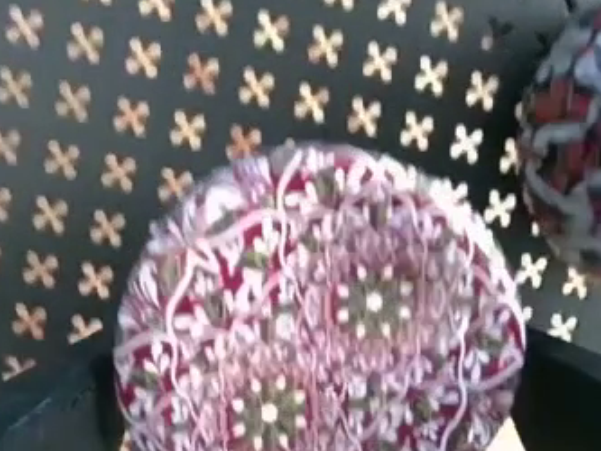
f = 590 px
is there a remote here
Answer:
no
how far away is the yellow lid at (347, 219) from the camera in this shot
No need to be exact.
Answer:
I don't see the yellow lid anywhere in the frame.
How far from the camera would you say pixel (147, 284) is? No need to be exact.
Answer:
3 inches
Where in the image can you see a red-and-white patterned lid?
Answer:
(316, 345)
